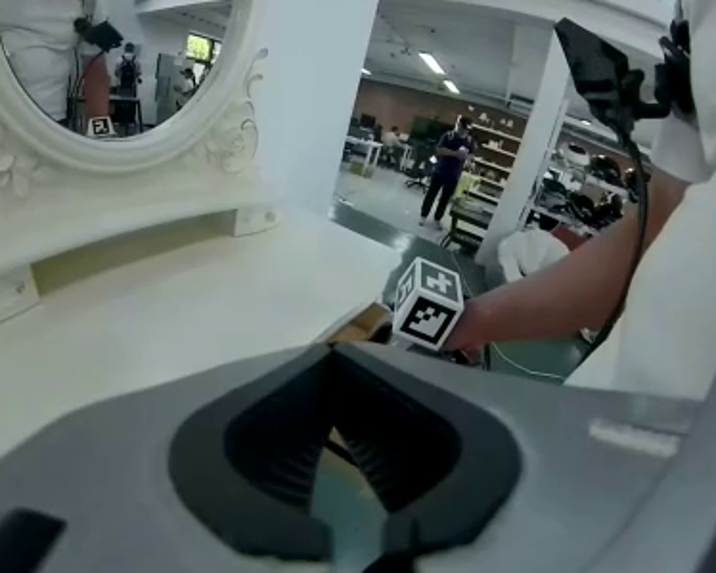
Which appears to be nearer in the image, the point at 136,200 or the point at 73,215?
the point at 73,215

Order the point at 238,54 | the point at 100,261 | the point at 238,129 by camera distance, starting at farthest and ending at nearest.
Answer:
the point at 238,129 > the point at 238,54 > the point at 100,261

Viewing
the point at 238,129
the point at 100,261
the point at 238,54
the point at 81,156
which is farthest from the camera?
the point at 238,129

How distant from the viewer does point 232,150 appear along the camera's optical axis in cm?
56.9

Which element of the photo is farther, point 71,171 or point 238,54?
point 238,54

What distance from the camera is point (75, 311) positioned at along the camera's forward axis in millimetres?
291

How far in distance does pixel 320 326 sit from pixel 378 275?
0.784ft

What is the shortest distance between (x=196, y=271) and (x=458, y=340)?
0.42 meters

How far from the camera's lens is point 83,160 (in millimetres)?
293

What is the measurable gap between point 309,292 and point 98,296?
0.34m

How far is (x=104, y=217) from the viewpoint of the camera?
331 mm

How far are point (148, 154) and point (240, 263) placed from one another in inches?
10.44

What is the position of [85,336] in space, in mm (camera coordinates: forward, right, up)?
(278, -331, -84)

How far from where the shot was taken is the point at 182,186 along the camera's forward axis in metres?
0.49

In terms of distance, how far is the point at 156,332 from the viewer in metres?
0.34

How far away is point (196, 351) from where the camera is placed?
1.131 feet

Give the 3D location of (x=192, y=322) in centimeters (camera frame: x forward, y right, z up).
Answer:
(37.5, -22.8, -6.0)

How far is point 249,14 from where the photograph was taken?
0.40 metres

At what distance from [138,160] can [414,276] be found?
48.2 cm

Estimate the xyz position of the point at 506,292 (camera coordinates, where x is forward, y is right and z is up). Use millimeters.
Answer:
(333, 173, -12)

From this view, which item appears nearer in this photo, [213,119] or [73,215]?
[73,215]

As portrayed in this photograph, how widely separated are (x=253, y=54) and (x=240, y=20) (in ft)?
0.27

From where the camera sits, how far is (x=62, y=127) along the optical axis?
245 millimetres
